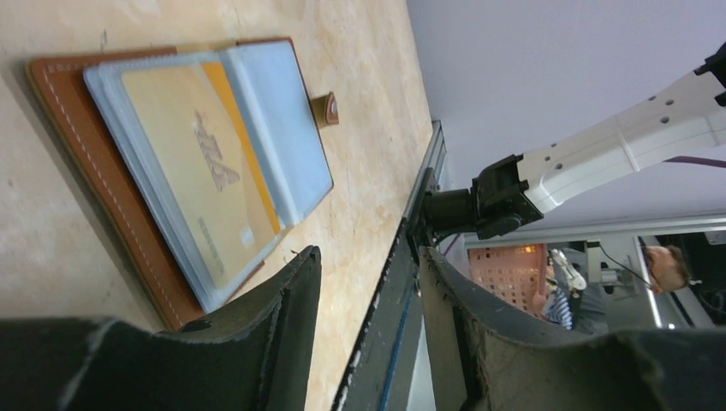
How far would I have to move to get from the spot at column 163, row 369 to the spot at column 328, row 117 in a straight line in inches? Answer in JSON. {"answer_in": 8.7}
I need to know which of the spot at column 163, row 369 and the spot at column 328, row 117 is farther from the camera. Answer in JSON. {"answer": "spot at column 328, row 117"}
Tell which is farther away: the spot at column 78, row 247 or the spot at column 294, row 247. Answer in JSON. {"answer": "spot at column 294, row 247"}
Between the spot at column 295, row 310 and the spot at column 230, row 100, what's the distance in inches? Answer in JSON. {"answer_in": 4.5}
From where the camera sits, does the spot at column 295, row 310 lie nearer than the spot at column 230, row 100? Answer in JSON. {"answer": true}
Distance of the spot at column 448, row 156 from the lens in inches? Answer in JSON. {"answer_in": 32.4}
